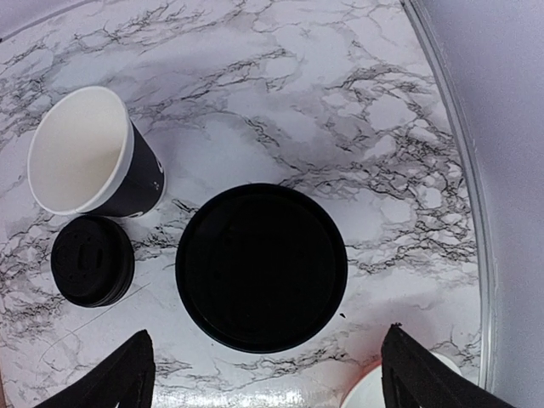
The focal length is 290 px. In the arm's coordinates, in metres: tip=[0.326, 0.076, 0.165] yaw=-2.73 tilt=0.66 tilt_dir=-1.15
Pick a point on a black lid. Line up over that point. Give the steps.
Black lid: pixel (93, 255)
Where the gripper would land: (267, 327)
Gap right in the image ~ -0.152 m
Gap up in the image ~ 0.034 m
Image right, in the arm's axes = (cos(yaw), sin(yaw)) = (cos(-2.73), sin(-2.73)) = (-0.916, -0.400)
Image up, in the arm's axes = (-sin(yaw), cos(yaw)) = (0.400, -0.916)
Move = gap right * image right + gap up * image up = -0.152 * (-0.916, -0.400) + 0.034 * (0.400, -0.916) = (0.153, 0.030) m
Target = tip + move = (0.326, 0.076) + (0.153, 0.030) = (0.479, 0.106) m
Distance to move = sqrt(0.153**2 + 0.030**2) = 0.156 m
Lined up before the move (within 0.02 m)? 0.156 >= 0.02, so no
